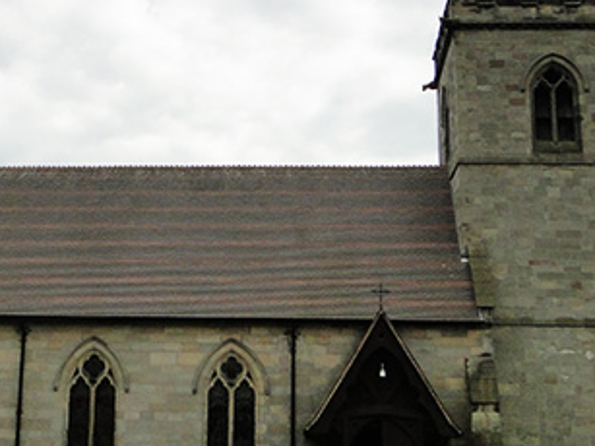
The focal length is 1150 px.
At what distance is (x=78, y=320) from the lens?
31.2 meters

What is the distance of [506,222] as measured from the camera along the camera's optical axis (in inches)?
1289

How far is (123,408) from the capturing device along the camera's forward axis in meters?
30.9

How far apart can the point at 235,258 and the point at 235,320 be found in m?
2.47

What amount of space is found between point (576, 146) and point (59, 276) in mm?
15170

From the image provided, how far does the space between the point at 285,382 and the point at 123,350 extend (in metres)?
4.47

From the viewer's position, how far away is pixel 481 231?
3268 cm

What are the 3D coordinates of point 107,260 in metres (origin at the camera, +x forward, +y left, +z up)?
(32.89, 5.47, -1.09)

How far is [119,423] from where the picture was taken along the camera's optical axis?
30.8 metres

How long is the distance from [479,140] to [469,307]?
197 inches

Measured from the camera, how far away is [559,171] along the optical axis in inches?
1306

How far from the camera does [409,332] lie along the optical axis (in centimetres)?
3091

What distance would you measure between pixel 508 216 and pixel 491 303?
2.93 meters

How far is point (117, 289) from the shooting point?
31921mm

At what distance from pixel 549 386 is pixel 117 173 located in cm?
1447

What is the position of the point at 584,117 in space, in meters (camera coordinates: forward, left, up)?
(33.55, -8.14, 3.04)

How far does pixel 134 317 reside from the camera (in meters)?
31.1

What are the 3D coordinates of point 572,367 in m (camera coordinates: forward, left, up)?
(31.70, -7.24, -3.78)
